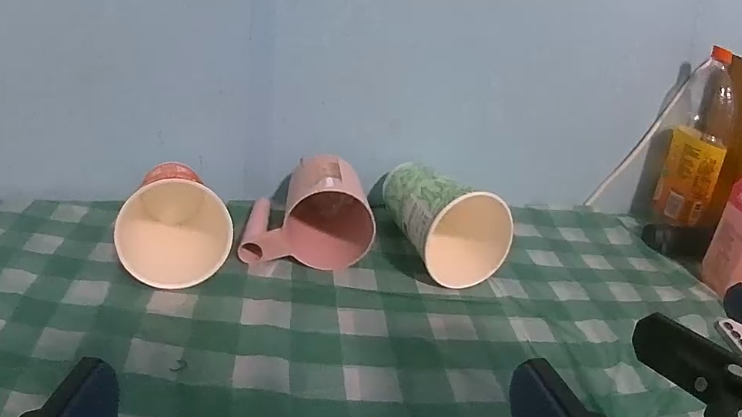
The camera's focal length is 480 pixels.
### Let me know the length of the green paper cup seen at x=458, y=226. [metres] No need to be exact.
The estimate for the length of the green paper cup seen at x=458, y=226 is 0.12 m.

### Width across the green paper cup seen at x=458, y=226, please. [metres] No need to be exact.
The green paper cup seen at x=458, y=226 is approximately 0.08 m in width.

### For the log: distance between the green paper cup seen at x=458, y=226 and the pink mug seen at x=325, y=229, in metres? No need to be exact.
The pink mug seen at x=325, y=229 lies at a distance from the green paper cup seen at x=458, y=226 of about 0.12 m.

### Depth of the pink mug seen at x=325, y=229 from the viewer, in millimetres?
The pink mug seen at x=325, y=229 appears at a camera distance of 418 mm.

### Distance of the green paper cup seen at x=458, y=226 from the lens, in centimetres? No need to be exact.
From the lens, the green paper cup seen at x=458, y=226 is about 43 cm away.

